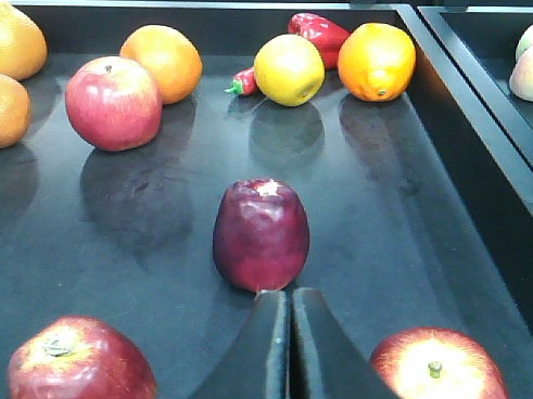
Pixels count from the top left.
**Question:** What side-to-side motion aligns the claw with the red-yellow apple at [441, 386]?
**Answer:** right by 8.1cm

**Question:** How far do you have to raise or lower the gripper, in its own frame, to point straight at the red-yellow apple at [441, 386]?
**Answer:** down by 11.9cm

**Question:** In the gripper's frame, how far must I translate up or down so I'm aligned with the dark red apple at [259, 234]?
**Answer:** down by 9.0cm

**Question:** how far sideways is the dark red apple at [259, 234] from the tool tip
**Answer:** left by 1.5cm

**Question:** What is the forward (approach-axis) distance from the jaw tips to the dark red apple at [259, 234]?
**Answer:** ~24.2cm

